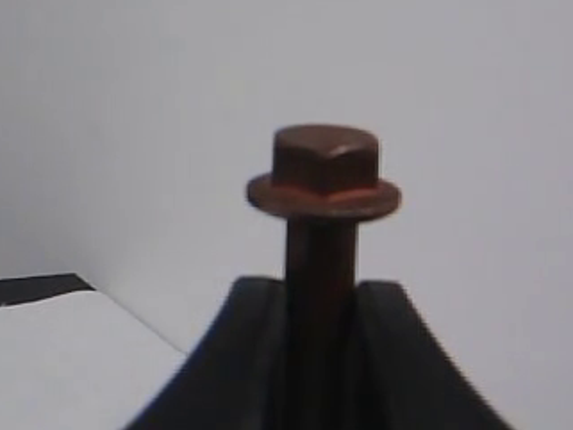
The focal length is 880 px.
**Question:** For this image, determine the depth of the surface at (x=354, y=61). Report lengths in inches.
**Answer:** 31.3

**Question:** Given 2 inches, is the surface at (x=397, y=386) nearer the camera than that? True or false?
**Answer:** false

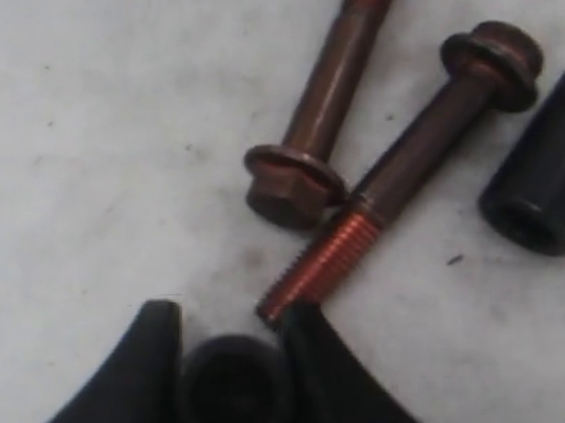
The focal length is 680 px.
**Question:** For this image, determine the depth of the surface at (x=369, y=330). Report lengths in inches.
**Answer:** 5.2

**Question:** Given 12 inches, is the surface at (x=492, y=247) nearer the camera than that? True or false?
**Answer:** true

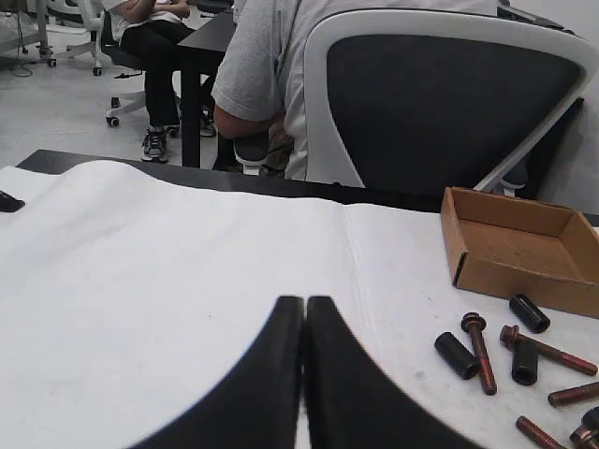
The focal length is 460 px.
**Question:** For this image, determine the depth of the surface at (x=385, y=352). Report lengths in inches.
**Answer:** 14.5

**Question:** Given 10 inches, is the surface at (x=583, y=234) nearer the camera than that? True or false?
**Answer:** false

